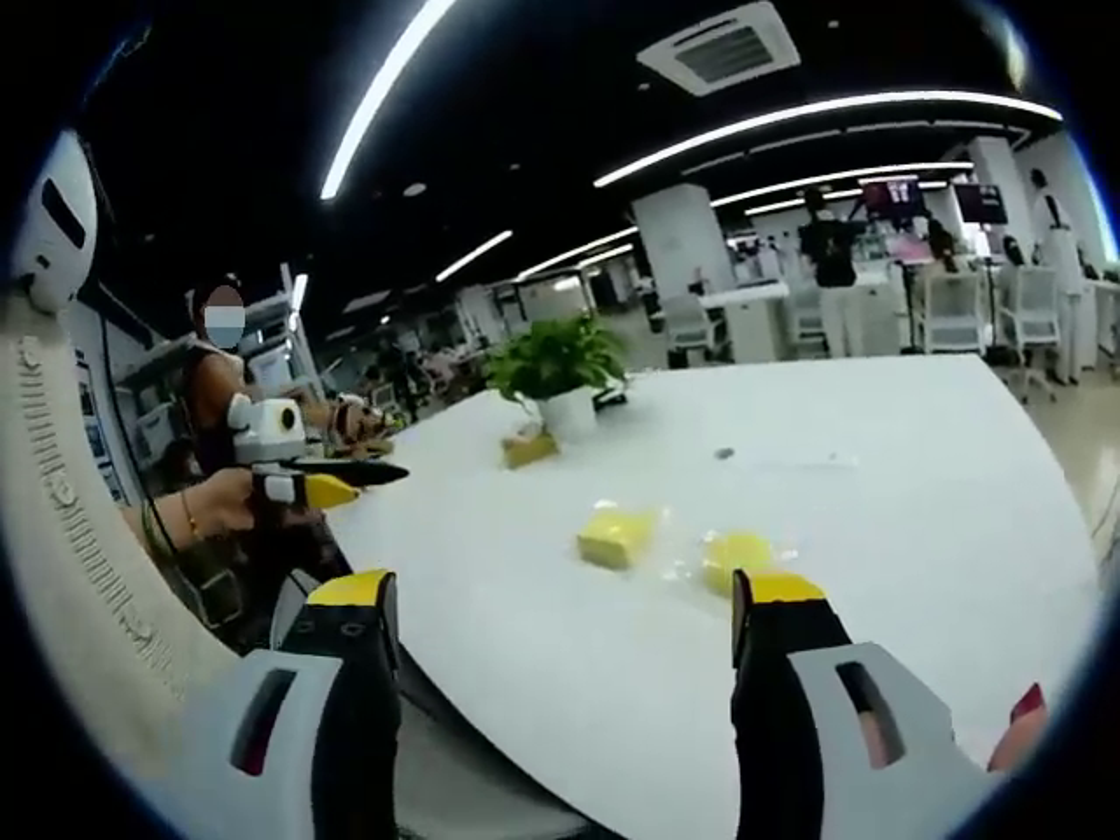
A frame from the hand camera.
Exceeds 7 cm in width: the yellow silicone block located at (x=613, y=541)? yes
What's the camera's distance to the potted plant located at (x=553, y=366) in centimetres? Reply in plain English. From the viewpoint of this photo, the potted plant located at (x=553, y=366) is 87.4 cm away.
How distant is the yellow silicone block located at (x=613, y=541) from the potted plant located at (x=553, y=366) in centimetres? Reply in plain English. Measured point to point, the potted plant located at (x=553, y=366) and the yellow silicone block located at (x=613, y=541) are 50.6 cm apart.
